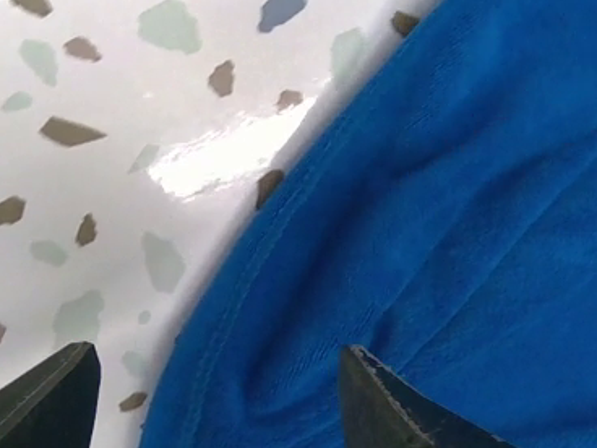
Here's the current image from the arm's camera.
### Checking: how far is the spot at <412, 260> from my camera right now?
235 millimeters

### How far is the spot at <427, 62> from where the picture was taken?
224 millimeters

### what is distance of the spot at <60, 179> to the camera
189 millimeters

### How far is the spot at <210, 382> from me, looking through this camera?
218 millimeters

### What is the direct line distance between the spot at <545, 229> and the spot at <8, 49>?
204 millimeters

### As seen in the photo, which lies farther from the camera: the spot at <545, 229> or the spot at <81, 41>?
The spot at <545, 229>

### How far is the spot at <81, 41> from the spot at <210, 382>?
119 millimeters

